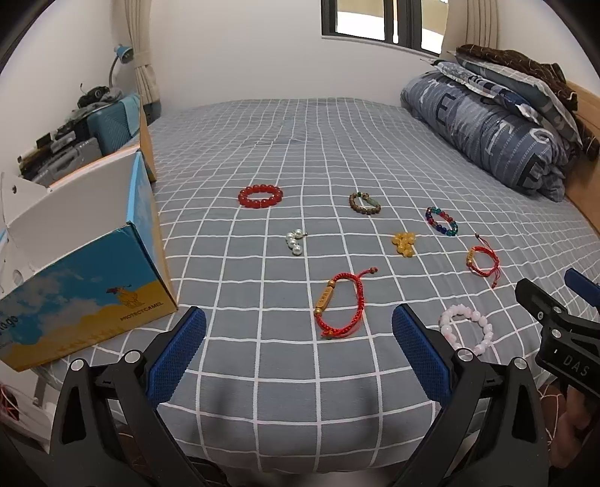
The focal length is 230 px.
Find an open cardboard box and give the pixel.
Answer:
(90, 262)

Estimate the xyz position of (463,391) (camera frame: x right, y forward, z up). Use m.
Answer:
(0.049, 0.045, -0.043)

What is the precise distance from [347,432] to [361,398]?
3.2cm

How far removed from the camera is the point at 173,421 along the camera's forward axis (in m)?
0.129

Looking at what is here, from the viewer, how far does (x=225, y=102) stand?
1039 millimetres

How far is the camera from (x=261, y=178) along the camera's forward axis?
0.448m

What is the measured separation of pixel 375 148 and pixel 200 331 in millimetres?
711

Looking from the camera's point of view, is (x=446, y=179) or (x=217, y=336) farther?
(x=446, y=179)

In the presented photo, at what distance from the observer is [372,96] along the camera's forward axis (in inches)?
40.74

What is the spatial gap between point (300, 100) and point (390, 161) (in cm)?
75.8

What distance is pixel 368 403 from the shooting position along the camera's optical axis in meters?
0.146

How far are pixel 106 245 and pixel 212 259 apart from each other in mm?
146

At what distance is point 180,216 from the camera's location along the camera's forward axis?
1.120ft

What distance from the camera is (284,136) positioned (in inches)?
27.72

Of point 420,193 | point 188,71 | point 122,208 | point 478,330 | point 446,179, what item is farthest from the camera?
point 188,71

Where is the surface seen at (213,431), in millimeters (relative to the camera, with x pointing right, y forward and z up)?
(-66, 129, -146)

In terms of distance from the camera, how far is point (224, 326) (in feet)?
0.672

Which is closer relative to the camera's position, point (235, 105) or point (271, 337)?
point (271, 337)
